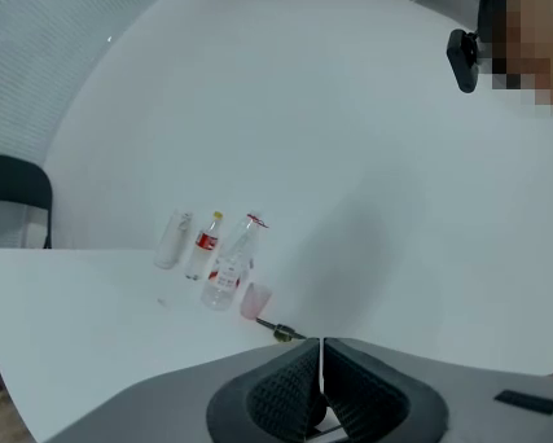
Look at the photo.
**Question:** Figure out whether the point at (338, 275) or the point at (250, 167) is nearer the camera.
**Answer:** point at (338, 275)

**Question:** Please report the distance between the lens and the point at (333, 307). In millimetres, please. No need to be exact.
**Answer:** 564

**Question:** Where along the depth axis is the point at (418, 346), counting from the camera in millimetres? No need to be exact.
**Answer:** 470

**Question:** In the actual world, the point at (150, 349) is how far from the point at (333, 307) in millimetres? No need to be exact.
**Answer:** 498

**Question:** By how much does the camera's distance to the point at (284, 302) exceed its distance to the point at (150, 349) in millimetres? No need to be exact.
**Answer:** 302

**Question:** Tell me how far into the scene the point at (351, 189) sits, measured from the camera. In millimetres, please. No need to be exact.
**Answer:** 605

